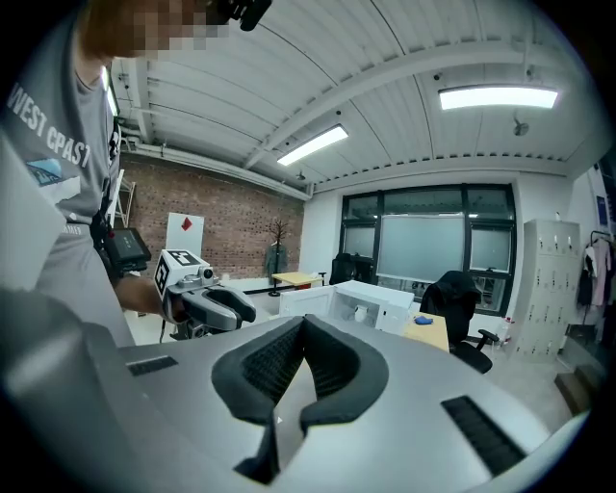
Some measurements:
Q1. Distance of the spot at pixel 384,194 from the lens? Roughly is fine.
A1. 2.98 m

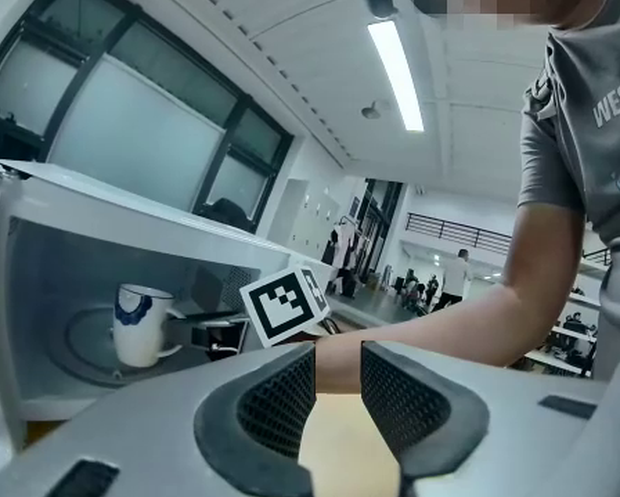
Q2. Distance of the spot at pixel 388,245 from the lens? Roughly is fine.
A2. 4.64 m

